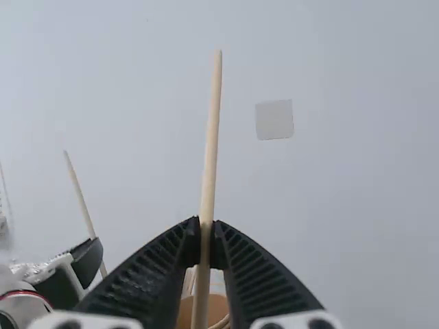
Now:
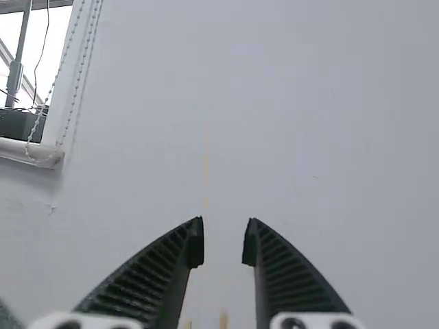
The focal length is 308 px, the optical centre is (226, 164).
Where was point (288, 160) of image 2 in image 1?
[160, 162]
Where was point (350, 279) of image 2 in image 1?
[215, 212]
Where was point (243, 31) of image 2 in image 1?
[103, 93]
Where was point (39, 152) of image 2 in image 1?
out of view
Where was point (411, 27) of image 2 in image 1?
[193, 67]
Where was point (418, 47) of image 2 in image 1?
[200, 78]
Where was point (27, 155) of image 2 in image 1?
out of view
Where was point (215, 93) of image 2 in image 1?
[102, 137]
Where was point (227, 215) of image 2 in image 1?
[139, 207]
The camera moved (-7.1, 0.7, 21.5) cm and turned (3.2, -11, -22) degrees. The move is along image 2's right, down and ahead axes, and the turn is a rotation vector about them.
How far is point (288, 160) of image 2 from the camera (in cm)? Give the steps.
In image 1: (160, 162)
Lens distortion: small
Without the rotation = (160, 162) rotated by (-3.2, 11, 22) degrees = (221, 166)
Disparity in x = 221 - 288 = -67 px
Pixels from centre = 221 - 226 = -5 px
Depth = (focal length × move right - pixels from centre × move ahead) / disparity = (308 × (-7.1) - (-5) × 21.5) / (-67) = (-2186.8 - (-107.5)) / (-67) = -2079.3 / (-67) = 31.0 cm
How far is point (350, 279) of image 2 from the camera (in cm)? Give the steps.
In image 1: (215, 212)
Lens distortion: small
Without the rotation = (215, 212) rotated by (-3.2, 11, 22) degrees = (252, 233)
Disparity in x = 252 - 350 = -98 px
Pixels from centre = 252 - 226 = 26 px
Depth = (focal length × move right - pixels from centre × move ahead) / disparity = (308 × (-7.1) - 26 × 21.5) / (-98) = (-2186.8 - 559) / (-98) = -2745.8 / (-98) = 28.0 cm
